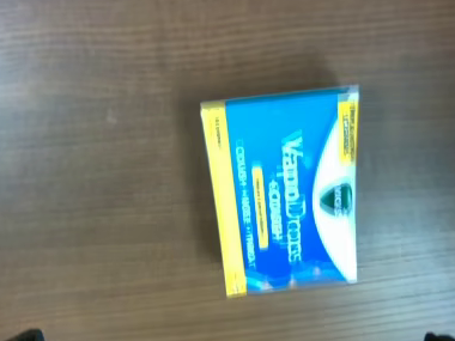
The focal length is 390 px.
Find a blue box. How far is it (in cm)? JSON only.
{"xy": [280, 136], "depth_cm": 19.6}
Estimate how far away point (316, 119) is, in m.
0.19
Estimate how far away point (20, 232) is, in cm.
24.1
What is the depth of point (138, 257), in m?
0.25
